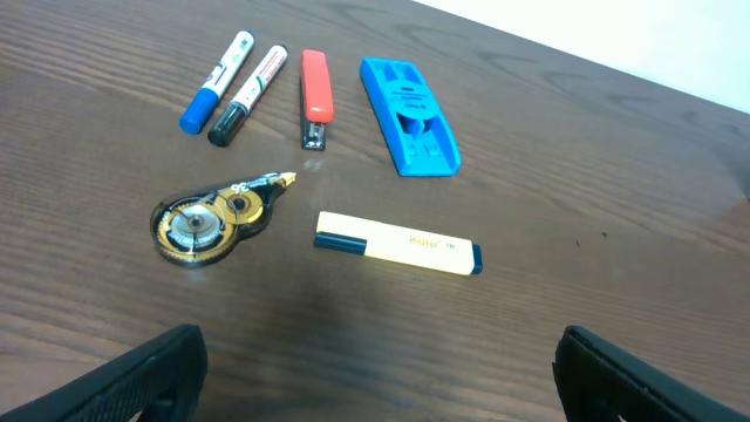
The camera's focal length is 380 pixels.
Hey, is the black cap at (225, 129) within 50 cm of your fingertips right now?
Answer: Yes.
